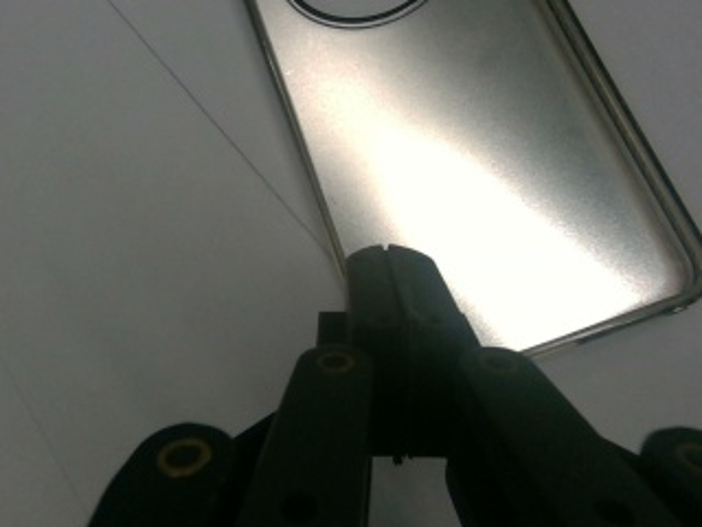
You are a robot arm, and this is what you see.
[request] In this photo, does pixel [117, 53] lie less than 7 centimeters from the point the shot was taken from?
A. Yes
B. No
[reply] B. No
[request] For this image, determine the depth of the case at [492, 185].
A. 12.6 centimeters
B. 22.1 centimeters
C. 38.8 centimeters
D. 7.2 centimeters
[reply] A. 12.6 centimeters
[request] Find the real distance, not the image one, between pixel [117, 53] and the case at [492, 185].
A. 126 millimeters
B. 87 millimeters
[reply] A. 126 millimeters
